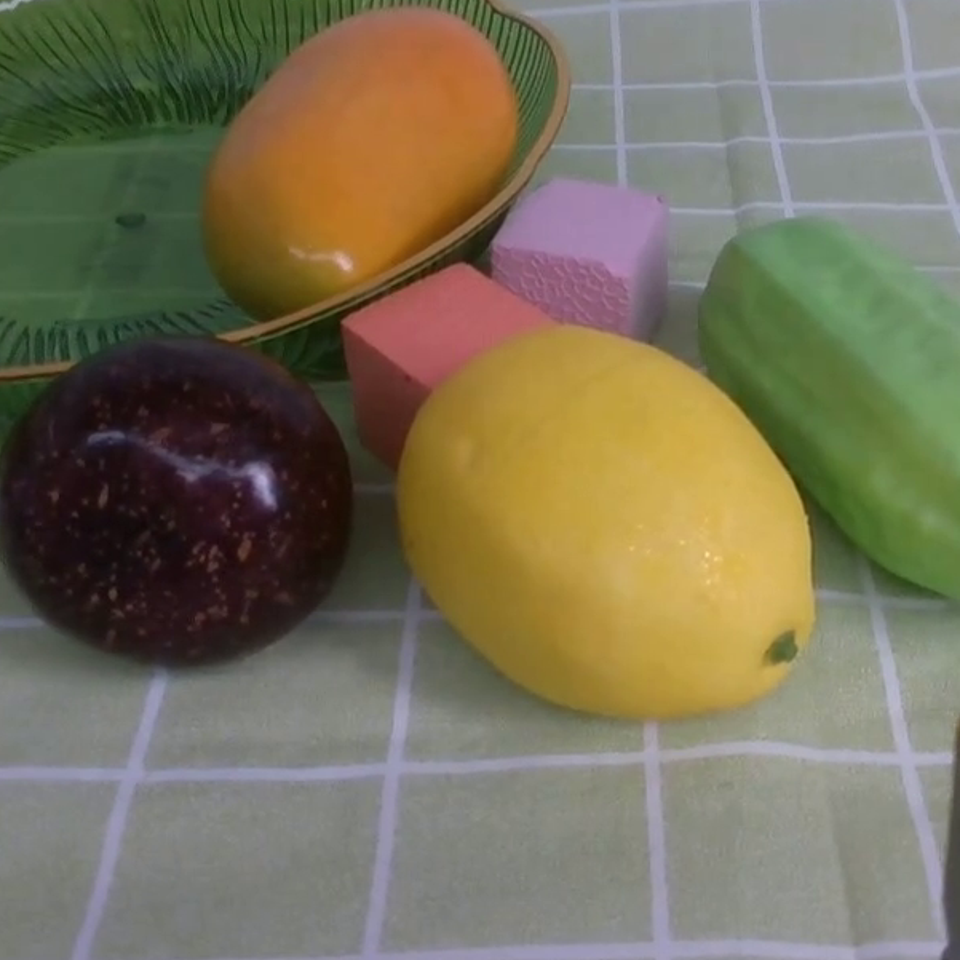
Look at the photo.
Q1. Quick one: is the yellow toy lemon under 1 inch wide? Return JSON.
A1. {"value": false}

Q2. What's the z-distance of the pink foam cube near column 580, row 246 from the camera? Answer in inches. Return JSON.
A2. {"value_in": 13.8}

